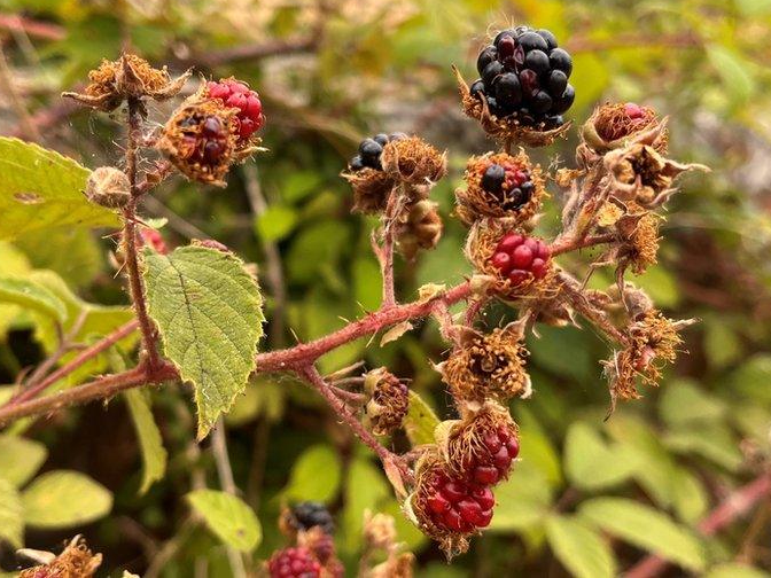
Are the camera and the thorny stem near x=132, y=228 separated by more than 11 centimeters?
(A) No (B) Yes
B
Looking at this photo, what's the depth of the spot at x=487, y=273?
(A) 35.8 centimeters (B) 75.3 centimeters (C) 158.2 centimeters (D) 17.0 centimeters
D
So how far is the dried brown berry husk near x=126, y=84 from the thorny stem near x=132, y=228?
2.2 centimeters
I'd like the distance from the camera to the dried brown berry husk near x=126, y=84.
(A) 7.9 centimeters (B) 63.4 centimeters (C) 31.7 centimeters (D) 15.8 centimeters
D
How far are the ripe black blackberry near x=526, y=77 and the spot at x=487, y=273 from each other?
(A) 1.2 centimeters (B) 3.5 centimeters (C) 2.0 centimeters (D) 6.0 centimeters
B
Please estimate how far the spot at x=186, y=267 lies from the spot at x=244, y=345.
1.6 centimeters
